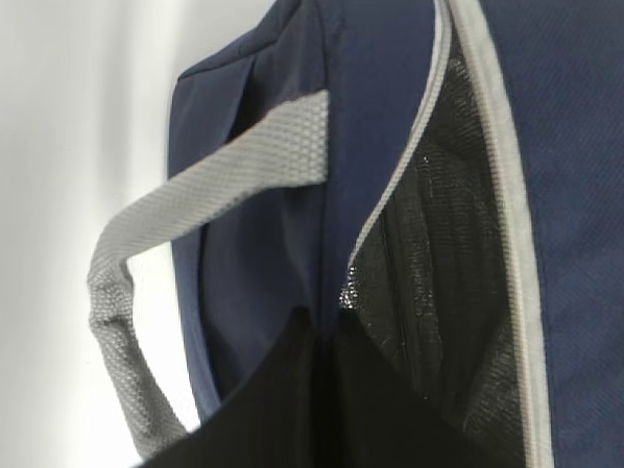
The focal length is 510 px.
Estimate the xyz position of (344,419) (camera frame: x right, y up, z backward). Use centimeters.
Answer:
(0.5, -2.7, -7.7)

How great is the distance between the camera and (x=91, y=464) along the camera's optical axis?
335mm

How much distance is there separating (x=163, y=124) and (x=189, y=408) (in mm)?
186

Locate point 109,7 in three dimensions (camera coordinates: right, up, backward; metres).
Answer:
(-0.128, 0.143, -0.325)

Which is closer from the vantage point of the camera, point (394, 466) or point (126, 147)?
point (394, 466)

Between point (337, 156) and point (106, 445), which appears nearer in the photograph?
point (337, 156)

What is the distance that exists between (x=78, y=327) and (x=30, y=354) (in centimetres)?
3.2

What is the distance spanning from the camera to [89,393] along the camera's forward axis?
0.333m

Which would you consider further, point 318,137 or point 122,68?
point 122,68

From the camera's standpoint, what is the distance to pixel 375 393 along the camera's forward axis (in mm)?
81

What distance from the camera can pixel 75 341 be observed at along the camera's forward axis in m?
0.330

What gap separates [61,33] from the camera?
0.319 meters

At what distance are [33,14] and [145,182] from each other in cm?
12.1

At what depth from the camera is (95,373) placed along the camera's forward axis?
0.332 meters

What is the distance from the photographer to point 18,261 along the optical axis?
32.0cm

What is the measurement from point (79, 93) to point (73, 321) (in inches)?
5.67

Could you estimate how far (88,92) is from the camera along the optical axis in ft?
1.064

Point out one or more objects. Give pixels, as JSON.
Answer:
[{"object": "grey handle", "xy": [219, 188]}]
